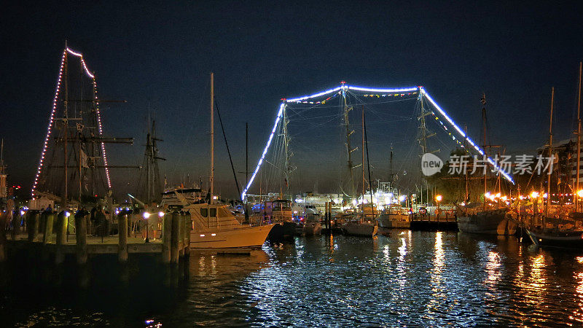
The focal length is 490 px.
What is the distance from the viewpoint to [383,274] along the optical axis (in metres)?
27.2

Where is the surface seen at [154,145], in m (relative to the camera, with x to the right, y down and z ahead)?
(-14.99, -2.03, 53.41)

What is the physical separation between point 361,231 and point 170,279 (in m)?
36.2

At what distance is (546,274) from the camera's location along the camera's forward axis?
89.0 ft

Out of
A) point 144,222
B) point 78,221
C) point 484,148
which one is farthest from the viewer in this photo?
point 484,148

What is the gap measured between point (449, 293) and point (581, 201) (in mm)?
32274

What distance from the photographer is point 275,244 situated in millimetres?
45688

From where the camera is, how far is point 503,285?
23609mm

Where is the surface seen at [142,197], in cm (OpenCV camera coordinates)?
(-1771, 403, 5816)

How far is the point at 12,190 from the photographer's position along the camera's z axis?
5688 cm

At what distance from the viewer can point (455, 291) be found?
22016mm

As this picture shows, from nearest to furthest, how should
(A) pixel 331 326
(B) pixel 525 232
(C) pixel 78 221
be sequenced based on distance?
(A) pixel 331 326 < (C) pixel 78 221 < (B) pixel 525 232

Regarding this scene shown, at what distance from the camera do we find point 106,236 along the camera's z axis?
2755 centimetres

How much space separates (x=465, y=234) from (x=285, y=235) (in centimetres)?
2578

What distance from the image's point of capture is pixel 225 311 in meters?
17.9

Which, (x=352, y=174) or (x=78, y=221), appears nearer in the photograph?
(x=78, y=221)

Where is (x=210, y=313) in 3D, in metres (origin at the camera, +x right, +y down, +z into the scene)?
(-2.92, 5.37, 17.56)

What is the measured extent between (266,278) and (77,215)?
9.82m

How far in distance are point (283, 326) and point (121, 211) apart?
916cm

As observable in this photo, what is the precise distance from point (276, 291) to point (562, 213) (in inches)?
1457

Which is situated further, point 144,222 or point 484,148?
point 484,148

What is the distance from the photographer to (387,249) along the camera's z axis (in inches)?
1625

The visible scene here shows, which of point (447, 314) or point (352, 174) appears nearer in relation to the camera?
point (447, 314)
